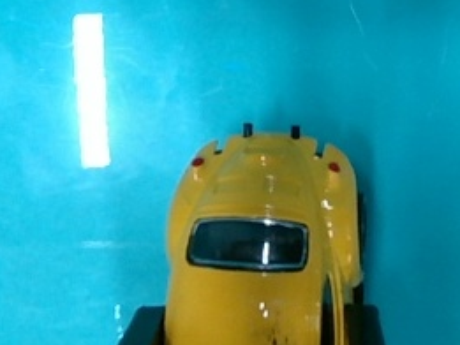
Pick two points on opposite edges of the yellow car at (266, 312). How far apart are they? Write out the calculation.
Real size ≈ 3.7 cm
Endpoints: (166, 312), (342, 312)
Size in the image = 342 − 166 = 176 px
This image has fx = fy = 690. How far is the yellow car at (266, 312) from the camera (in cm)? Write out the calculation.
Distance from the camera = focal length × real size ÷ size in the image = 690 × 3.7 ÷ 176 = 14.5 cm
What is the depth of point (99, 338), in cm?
20.8
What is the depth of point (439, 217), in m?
0.211
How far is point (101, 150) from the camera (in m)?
0.202
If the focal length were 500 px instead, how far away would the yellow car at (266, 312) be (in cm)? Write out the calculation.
Distance from the camera = focal length × real size ÷ size in the image = 500 × 3.7 ÷ 176 = 10.5 cm
